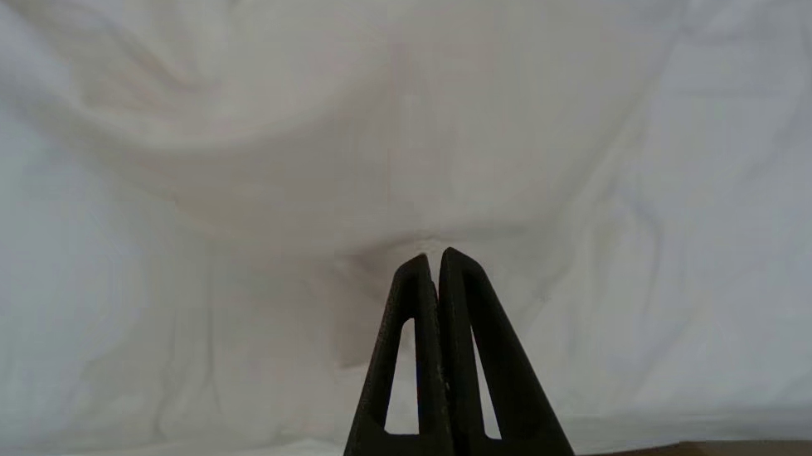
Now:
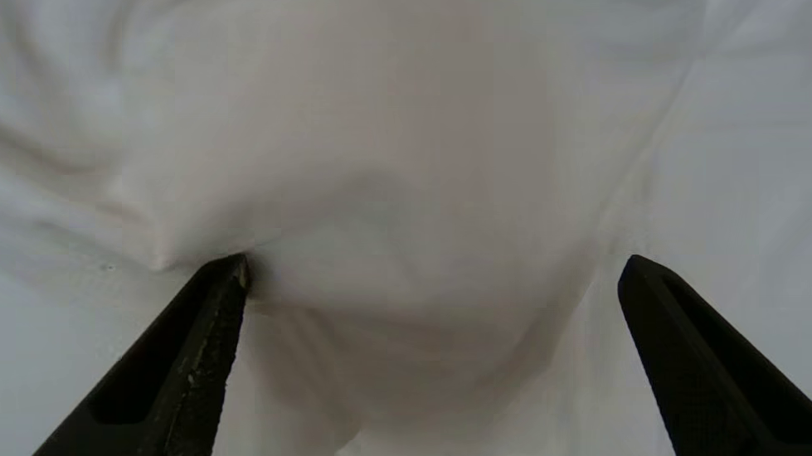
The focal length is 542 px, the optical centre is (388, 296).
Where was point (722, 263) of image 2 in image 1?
[689, 203]
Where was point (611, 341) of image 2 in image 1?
[604, 261]
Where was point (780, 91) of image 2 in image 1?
[737, 72]
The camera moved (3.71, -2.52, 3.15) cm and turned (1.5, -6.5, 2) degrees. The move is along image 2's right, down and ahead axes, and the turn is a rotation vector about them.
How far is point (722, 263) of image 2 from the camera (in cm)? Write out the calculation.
Same point in image 1: (689, 203)
Lens distortion: small
Without the rotation = (689, 203) rotated by (-1.5, 6.5, -2) degrees = (770, 199)
Shift in y = 199 − 263 = -64 px
Pixels from centre = 199 − 296 = -97 px
Depth = (focal length × move down − pixels from centre × move ahead) ÷ shift = (542 × (-2.52) − (-97) × 3.15) ÷ (-64) = (-1365.84 − (-305.55)) ÷ (-64) = -1060.29 ÷ (-64) = 16.6 cm
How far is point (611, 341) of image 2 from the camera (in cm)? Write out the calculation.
Same point in image 1: (604, 261)
Lens distortion: small
Without the rotation = (604, 261) rotated by (-1.5, 6.5, -2) degrees = (677, 265)
Shift in y = 265 − 341 = -76 px
Pixels from centre = 265 − 296 = -31 px
Depth = (focal length × move down − pixels from centre × move ahead) ÷ shift = (542 × (-2.52) − (-31) × 3.15) ÷ (-76) = (-1365.84 − (-97.65)) ÷ (-76) = -1268.19 ÷ (-76) = 16.7 cm
